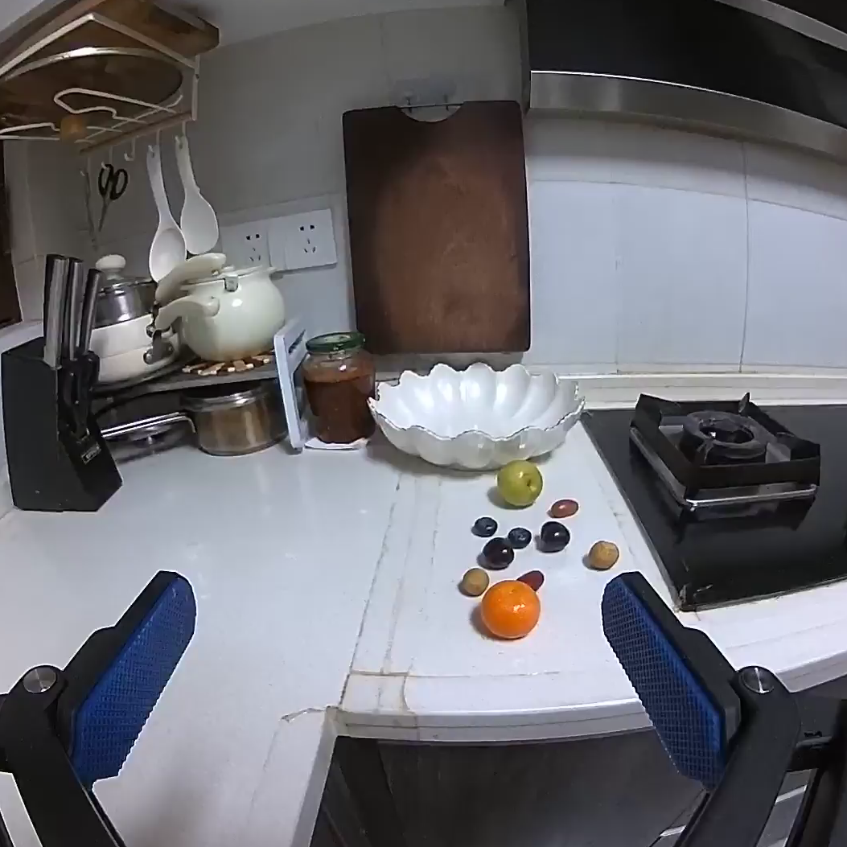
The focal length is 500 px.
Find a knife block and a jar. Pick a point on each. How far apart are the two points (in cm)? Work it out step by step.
Knife block: pixel (62, 470), depth ~ 53.2 cm
Jar: pixel (339, 376), depth ~ 65.4 cm
Difference in the image plane ~ 37.6 cm
Depth difference = 65.4 - 53.2 = 12.2 cm
Total distance = sqrt(difference in the image plane**2 + depth difference**2) = sqrt(37.6**2 + 12.2**2) = 39.5 cm
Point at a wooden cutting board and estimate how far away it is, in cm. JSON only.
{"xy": [437, 197], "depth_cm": 66.4}
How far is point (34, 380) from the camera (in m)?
0.482
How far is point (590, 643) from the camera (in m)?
0.324
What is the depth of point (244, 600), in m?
0.403
